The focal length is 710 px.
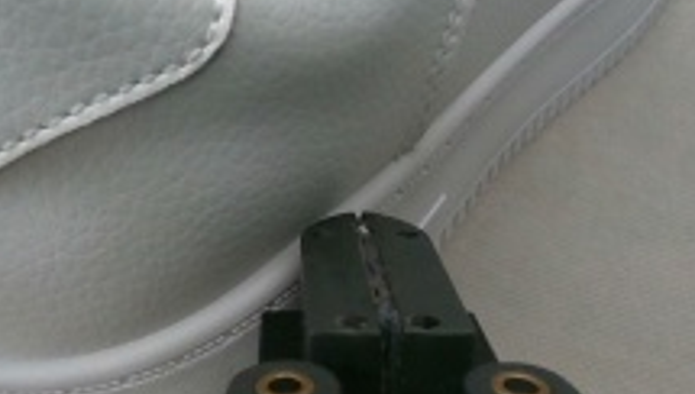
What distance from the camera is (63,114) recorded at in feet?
0.271

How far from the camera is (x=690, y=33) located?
7.77 inches

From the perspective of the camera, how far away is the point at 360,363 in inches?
3.03

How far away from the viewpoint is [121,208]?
111 millimetres

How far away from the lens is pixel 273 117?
11.6 centimetres

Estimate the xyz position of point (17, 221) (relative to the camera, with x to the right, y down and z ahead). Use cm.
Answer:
(-5.2, 0.4, 10.7)

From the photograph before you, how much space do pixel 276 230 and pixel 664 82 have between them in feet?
0.425

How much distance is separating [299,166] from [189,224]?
0.026 meters

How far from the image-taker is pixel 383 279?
90 millimetres

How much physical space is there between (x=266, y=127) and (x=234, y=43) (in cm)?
3.2

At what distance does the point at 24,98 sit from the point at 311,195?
45 mm

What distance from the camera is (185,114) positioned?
105 mm

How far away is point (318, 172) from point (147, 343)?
0.040 m

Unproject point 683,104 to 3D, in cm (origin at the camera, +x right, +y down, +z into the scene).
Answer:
(8.5, -2.3, 18.5)

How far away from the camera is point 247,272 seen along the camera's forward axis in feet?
0.362

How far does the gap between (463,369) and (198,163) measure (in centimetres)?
5.6

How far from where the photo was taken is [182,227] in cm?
11.7

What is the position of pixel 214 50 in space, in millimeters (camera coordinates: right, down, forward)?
(-16, -17, 83)
